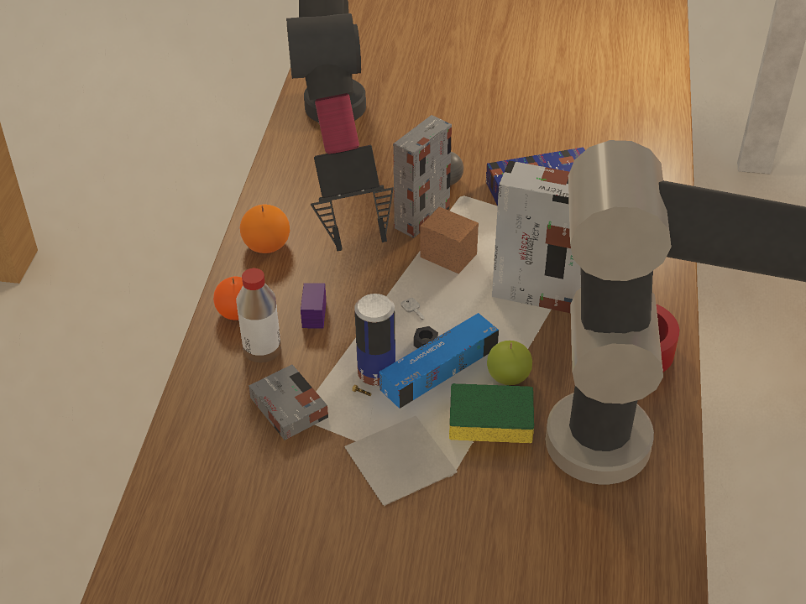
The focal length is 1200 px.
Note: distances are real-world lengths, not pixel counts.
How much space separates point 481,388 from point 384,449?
0.154 meters

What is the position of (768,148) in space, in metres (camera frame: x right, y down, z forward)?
(1.024, -0.432, 3.355)

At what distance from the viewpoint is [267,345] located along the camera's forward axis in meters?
1.669

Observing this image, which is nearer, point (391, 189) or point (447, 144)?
point (391, 189)

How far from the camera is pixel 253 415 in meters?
1.621

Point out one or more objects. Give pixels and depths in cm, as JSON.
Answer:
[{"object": "nut", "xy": [422, 335], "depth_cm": 171.6}]

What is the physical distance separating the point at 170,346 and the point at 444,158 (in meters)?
1.317

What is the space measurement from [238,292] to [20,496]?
3.874 ft

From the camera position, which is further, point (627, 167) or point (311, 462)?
point (311, 462)

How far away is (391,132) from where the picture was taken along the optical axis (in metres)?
2.078

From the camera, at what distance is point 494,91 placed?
2.163 m

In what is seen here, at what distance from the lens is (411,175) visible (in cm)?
179.3

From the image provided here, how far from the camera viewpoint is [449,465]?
1.555 metres

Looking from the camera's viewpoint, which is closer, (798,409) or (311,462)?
(311,462)

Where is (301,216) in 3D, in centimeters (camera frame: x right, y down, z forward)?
(-16.2, -13.8, 191.9)

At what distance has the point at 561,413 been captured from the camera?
1.574 m

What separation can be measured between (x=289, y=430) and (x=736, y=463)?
1430mm

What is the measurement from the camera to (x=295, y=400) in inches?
63.16
